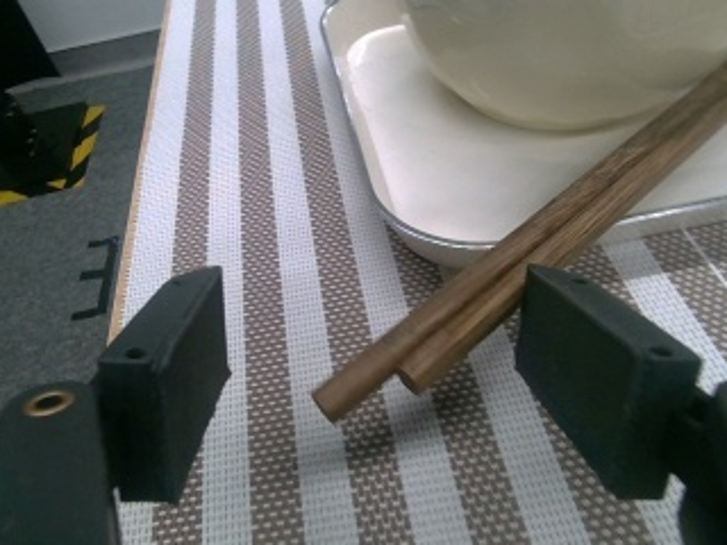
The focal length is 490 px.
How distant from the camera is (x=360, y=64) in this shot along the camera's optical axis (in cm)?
20.2

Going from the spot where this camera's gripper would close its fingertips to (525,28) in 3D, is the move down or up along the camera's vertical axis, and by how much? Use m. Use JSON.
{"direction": "up", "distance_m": 0.067}

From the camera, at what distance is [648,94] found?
142mm

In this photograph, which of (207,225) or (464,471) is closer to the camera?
(464,471)

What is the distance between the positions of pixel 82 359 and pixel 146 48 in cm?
105.9

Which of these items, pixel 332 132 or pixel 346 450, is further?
pixel 332 132

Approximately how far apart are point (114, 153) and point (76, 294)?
420 mm

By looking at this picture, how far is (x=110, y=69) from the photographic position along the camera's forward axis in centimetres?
140.0

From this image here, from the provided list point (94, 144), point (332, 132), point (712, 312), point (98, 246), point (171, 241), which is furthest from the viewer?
point (94, 144)

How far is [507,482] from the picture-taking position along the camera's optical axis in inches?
4.23

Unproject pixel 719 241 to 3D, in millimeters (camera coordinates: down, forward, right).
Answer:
(-8, 141, 96)

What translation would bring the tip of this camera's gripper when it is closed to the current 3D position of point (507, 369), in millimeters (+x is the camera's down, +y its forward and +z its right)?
(16, 9, 35)

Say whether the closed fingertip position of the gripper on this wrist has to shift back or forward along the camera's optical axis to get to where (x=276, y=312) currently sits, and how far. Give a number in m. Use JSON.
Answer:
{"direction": "forward", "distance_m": 0.023}

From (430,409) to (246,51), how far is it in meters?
0.184

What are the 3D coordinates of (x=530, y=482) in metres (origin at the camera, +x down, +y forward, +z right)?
(0.045, 0.107, 0.035)

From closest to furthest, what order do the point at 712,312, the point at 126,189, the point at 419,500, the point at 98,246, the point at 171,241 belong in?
the point at 419,500, the point at 712,312, the point at 171,241, the point at 98,246, the point at 126,189

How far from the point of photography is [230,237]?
0.155m

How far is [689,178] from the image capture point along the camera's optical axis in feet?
0.502

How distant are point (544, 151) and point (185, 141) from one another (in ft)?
0.425

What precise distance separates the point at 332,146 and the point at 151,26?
1630 mm

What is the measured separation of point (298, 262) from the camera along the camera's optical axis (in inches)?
5.80

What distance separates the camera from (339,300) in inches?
5.42

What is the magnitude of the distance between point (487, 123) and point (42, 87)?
1.638 meters

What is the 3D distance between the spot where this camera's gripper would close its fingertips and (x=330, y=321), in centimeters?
2.3

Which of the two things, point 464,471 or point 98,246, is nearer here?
point 464,471

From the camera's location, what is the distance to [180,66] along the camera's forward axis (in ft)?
0.723

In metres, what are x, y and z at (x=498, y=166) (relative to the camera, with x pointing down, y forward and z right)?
(-0.034, 0.161, 0.043)
